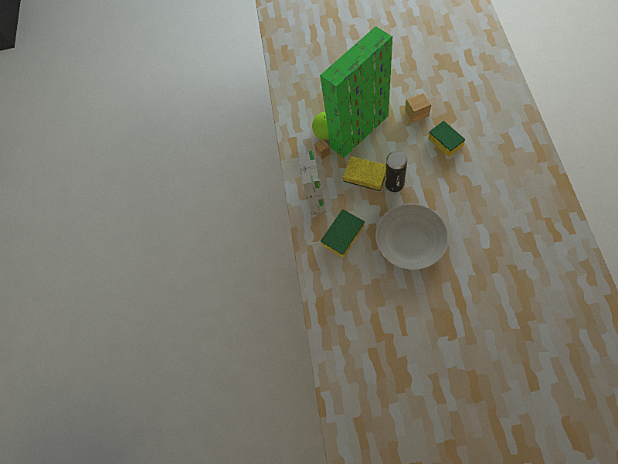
Question: what depth is the block at pixel x=322, y=148 at
In metres, please.
Answer: 1.34

Question: I want to know how far the spot at pixel x=390, y=189 is from the camera. In metres, please.
Answer: 1.29

Question: Which is further into the scene, the spot at pixel x=344, y=125 or the spot at pixel x=222, y=270?
Answer: spot at pixel x=222, y=270

